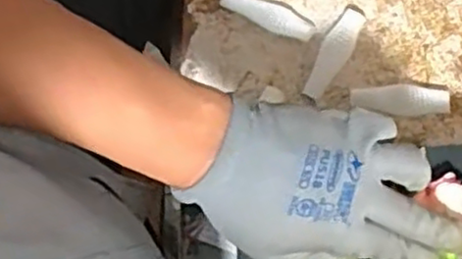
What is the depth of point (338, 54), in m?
0.633
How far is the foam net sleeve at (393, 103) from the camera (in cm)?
62.7
